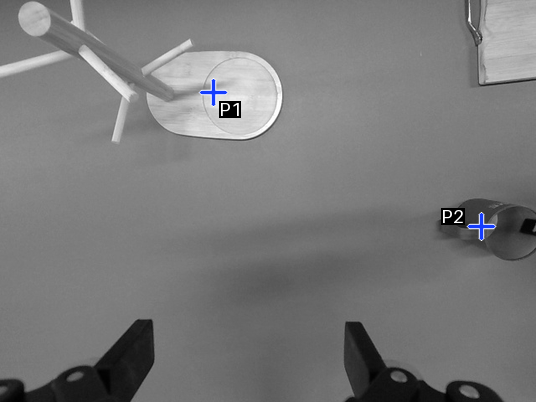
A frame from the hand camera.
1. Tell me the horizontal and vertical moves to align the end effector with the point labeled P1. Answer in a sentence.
You point straight at the point labeled P1 after moving 0.081 meters to the left and 0.209 meters up.
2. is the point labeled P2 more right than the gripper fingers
Yes.
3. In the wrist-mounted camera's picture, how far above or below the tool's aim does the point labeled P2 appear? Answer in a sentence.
The gripper's vertical error to the point labeled P2, expressed in its own frame, is 0.004 meters up.
